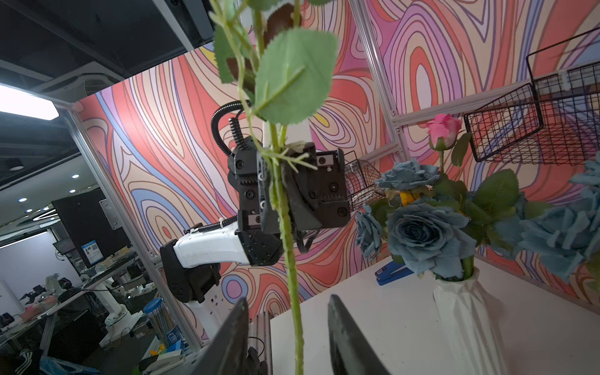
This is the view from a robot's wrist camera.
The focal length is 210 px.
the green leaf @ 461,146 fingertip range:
41.5 centimetres
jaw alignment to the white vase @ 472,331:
right: 30.3 centimetres, down: 26.9 centimetres
